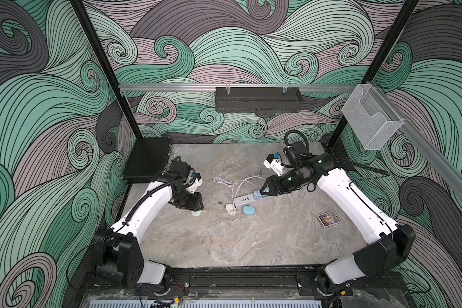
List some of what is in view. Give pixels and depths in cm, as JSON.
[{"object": "blue earbud case", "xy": [248, 210], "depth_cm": 93.6}, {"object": "white slotted cable duct", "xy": [314, 305], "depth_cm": 71.2}, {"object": "black carbon-pattern briefcase", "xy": [148, 159], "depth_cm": 109.0}, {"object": "black aluminium base rail", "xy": [304, 282], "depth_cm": 74.6}]
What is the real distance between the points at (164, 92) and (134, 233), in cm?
78.1
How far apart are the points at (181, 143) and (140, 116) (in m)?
0.277
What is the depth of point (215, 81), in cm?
97.6
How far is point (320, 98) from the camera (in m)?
1.032
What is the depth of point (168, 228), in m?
0.899
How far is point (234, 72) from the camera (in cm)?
91.6
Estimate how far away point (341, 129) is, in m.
1.154
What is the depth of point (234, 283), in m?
0.764
